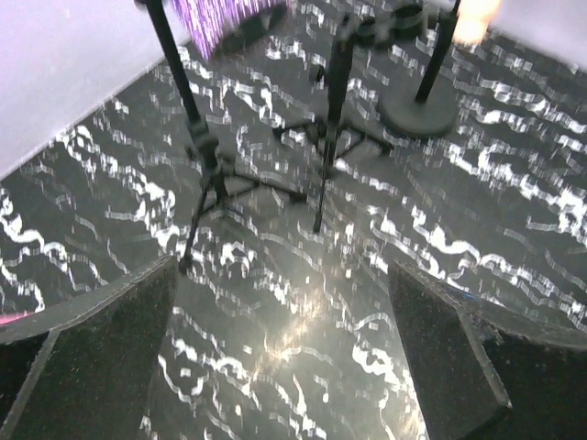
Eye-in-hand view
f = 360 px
**Question:** Estimate the camera's range to the spot at pixel (502, 269).
**Answer:** 16.7 inches

**Question:** depth from camera for the spot at pixel (415, 276)
**Answer:** 4.7 inches

**Question:** Where along the depth axis is the spot at pixel (333, 137), counting from the camera?
**Answer:** 15.7 inches

